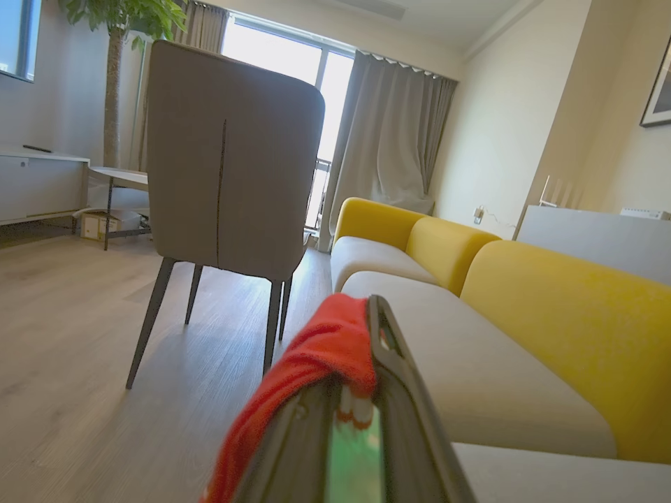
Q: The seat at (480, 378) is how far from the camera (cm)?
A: 76.5 cm.
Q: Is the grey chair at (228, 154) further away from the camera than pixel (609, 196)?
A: No.
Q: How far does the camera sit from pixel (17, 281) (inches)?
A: 59.6 in.
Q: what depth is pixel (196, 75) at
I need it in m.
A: 0.759 m.
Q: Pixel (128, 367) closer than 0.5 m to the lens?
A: No.
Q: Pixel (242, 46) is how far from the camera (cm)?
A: 353.5 cm.
